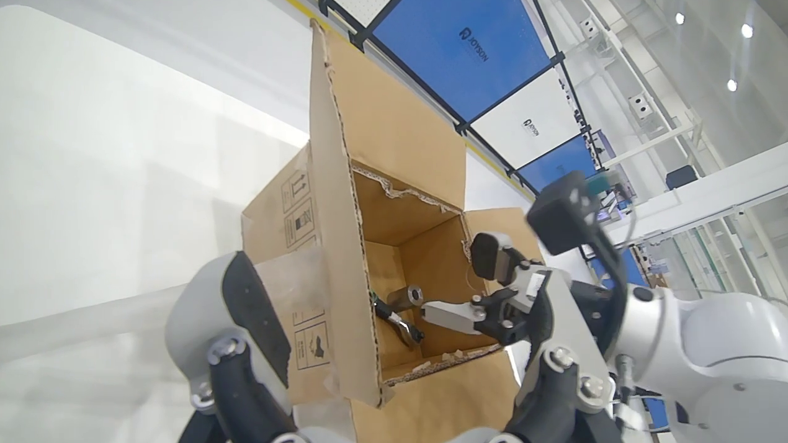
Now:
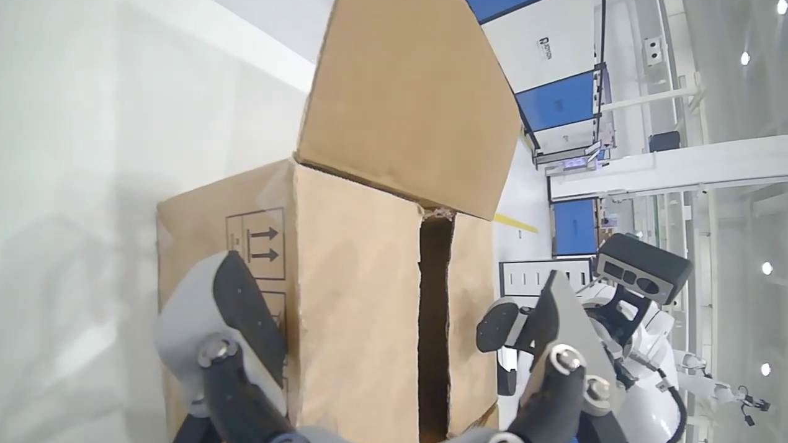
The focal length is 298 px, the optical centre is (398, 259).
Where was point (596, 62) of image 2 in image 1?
[581, 126]
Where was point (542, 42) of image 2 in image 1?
[526, 124]
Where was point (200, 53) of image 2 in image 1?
[281, 147]
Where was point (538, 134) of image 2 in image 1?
hidden
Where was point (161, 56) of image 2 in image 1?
[264, 148]
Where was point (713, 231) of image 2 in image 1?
[769, 251]
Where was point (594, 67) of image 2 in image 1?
[580, 131]
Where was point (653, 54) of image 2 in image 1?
[642, 108]
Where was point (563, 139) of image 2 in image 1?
hidden
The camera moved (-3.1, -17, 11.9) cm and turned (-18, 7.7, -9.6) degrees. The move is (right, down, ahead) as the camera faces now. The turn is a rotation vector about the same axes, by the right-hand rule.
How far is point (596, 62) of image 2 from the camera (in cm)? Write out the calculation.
Match in image 1: (581, 126)
Lens distortion: too large to triangulate
Estimated depth ~ 303.0 cm
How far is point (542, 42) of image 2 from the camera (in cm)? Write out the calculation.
Match in image 1: (526, 124)
Lens distortion: too large to triangulate
Estimated depth ~ 277.7 cm
